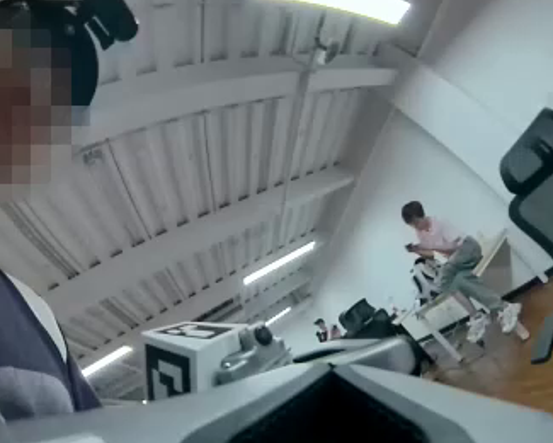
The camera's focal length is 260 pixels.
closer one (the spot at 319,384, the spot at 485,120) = The spot at 319,384.
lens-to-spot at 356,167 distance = 3.3 m.
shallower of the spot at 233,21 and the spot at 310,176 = The spot at 233,21.
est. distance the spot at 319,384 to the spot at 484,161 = 2.6 m.
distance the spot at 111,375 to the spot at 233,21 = 4.7 m.
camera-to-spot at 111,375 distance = 3.4 m.
